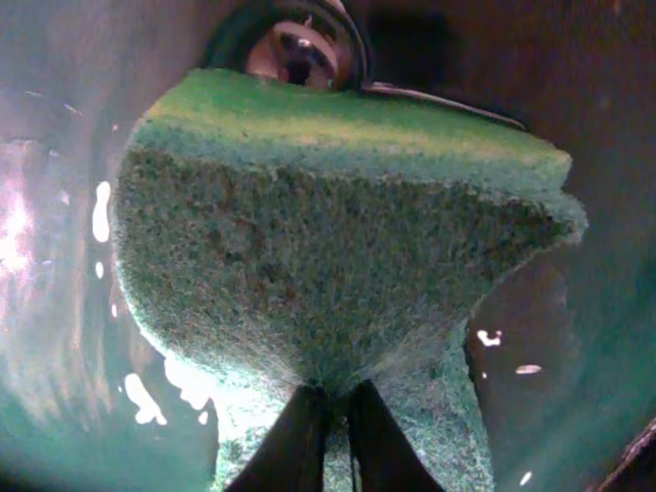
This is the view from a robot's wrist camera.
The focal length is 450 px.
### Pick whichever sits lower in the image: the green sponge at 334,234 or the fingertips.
The fingertips.

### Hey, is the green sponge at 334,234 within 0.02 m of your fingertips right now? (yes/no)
No.

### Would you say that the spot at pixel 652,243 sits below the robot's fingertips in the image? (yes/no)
No.

